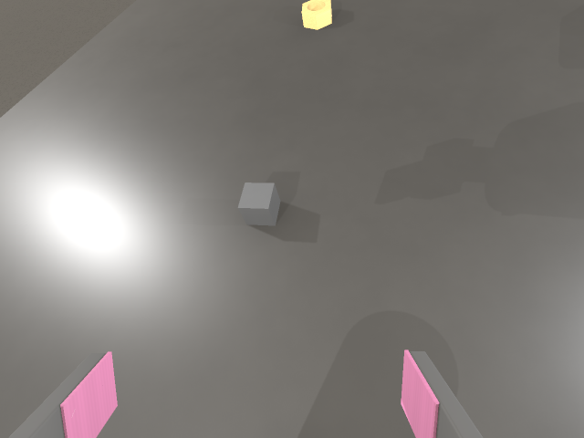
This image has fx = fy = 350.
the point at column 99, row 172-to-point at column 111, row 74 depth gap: 111 millimeters
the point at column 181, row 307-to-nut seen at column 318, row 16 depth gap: 175 millimeters
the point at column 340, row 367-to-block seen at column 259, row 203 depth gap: 55 millimeters
